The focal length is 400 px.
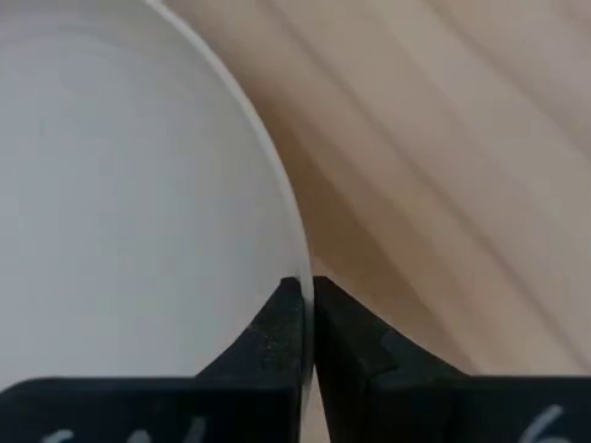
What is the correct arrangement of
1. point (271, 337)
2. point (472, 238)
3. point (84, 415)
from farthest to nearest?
point (472, 238)
point (271, 337)
point (84, 415)

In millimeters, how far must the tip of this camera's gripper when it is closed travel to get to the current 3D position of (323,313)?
23

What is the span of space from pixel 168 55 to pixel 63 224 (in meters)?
0.07

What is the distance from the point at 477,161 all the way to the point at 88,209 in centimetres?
13.3

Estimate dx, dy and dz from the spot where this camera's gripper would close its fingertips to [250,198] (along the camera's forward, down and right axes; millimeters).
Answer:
(9, -26, -18)

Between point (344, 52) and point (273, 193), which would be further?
point (344, 52)

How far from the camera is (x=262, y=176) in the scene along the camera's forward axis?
0.378ft

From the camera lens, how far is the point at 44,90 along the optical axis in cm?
13.1

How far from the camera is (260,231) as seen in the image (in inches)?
4.65

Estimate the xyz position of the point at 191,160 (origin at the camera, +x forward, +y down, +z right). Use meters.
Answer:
(0.126, -0.019, -0.033)

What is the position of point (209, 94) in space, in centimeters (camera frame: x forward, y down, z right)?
(11.9, -3.8, -2.6)

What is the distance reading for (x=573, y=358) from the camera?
0.426 feet

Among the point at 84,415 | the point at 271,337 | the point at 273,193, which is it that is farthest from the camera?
the point at 273,193

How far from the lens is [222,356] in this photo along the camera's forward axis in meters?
0.06

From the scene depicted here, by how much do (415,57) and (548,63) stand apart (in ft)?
0.13

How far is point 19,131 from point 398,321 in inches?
5.89

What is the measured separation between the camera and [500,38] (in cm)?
12.8

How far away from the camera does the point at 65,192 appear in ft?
0.45

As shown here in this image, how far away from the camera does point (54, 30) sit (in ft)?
0.41

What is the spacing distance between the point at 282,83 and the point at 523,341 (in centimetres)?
11.9

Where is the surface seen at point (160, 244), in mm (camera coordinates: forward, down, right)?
(135, 8, -46)

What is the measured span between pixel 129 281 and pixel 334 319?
0.09 metres

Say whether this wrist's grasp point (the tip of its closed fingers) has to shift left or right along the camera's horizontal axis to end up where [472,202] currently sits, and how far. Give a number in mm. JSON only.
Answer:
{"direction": "right", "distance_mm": 53}

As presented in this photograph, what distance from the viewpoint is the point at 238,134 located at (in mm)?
118

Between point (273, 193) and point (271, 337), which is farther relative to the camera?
point (273, 193)

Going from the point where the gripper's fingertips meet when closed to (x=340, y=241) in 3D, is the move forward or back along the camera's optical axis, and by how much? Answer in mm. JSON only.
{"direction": "forward", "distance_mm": 35}
